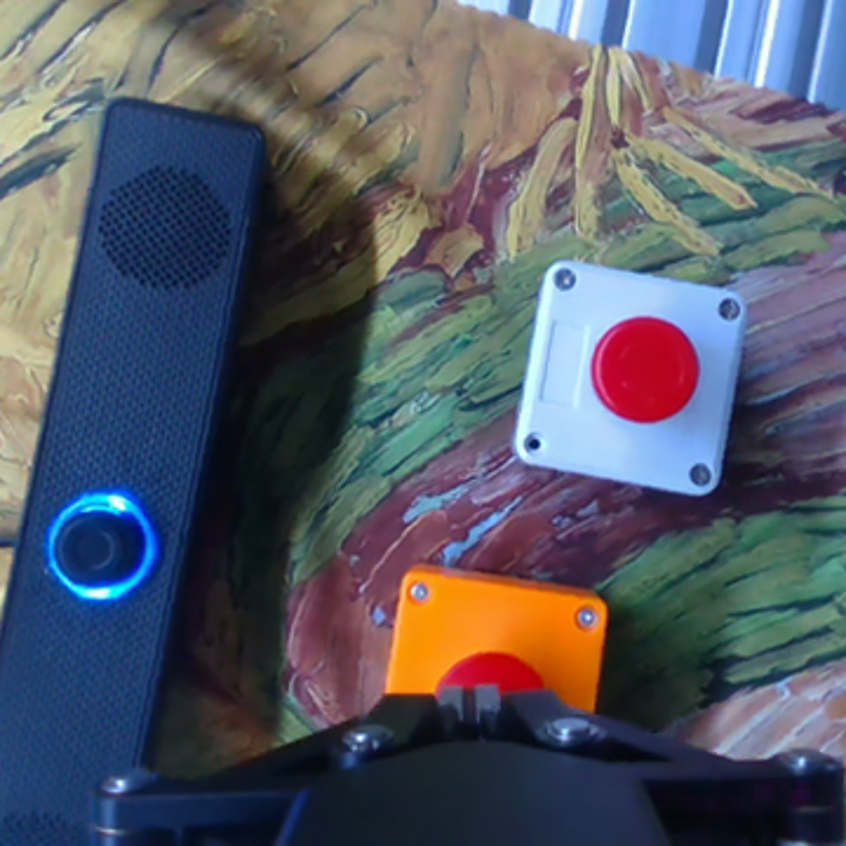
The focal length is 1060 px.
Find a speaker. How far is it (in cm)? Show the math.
Position in the image: (139, 388)
Opposite edges: (34, 468), (197, 502)
Span in the image = √((197 − 34)² + (502 − 468)²) = 167 px
Actual span ≈ 5.7 cm
Distance from the camera = focal length × actual span ÷ span in the image = 1060 × 5.7 ÷ 167 = 36.2 cm
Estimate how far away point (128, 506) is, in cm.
37.1
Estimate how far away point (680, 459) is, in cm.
35.6
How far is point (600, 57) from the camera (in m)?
0.428
